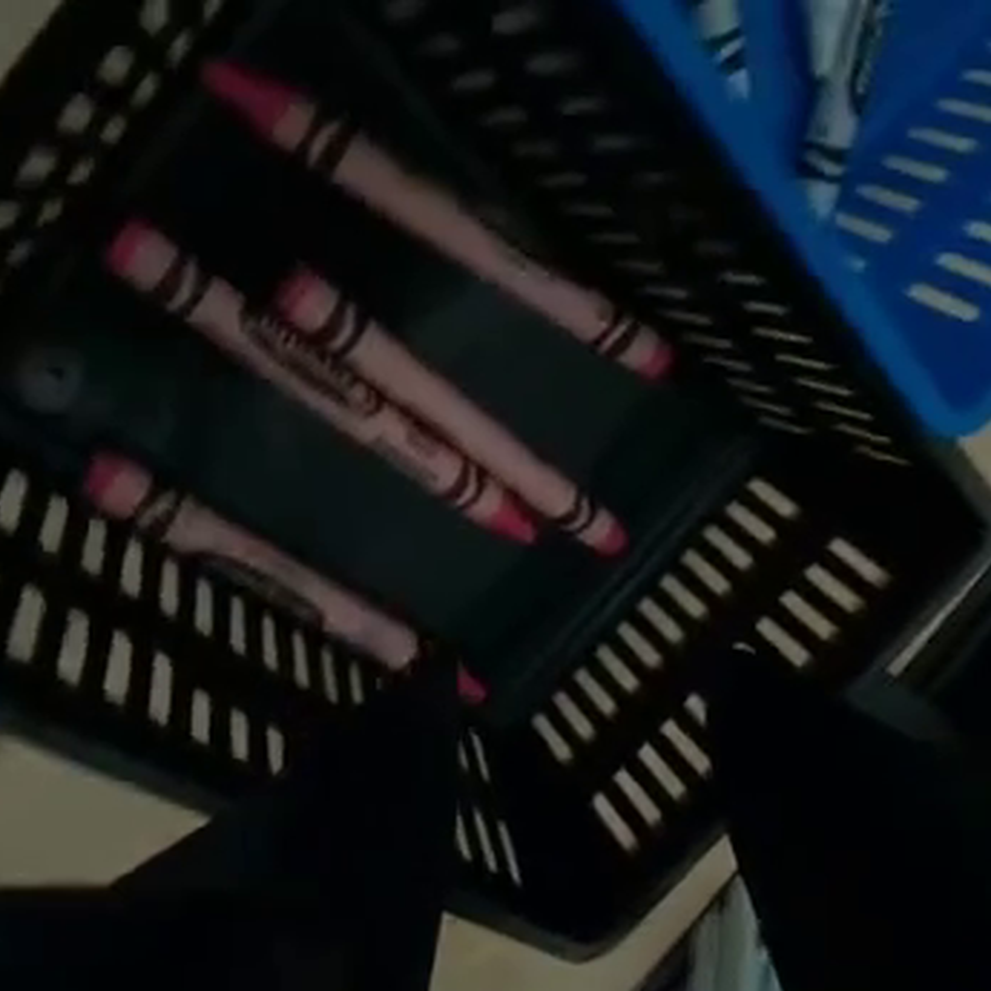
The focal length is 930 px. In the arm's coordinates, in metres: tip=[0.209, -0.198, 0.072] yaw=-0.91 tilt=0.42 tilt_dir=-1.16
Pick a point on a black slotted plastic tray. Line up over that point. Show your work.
Black slotted plastic tray: at (443, 518)
Going straight down, the gripper lands at: (409, 473)
Error right in the picture ~ 0.007 m
Error up in the picture ~ -0.012 m
Picture right, in the arm's axes = (cos(yaw), sin(yaw)) = (cos(-0.91), sin(-0.91)) = (0.614, -0.790)
Picture up, in the arm's axes = (-sin(yaw), cos(yaw)) = (0.790, 0.614)
Move = error right * picture right + error up * picture up = 0.007 * (0.614, -0.790) + (-0.012) * (0.790, 0.614) = (-0.005, -0.013) m
New position = tip + move = (0.209, -0.198) + (-0.005, -0.013) = (0.204, -0.211) m
Length of the move = sqrt((-0.005)**2 + (-0.013)**2) = 0.014 m
Lined up already (within 0.02 m)? 0.014 < 0.02, so yes
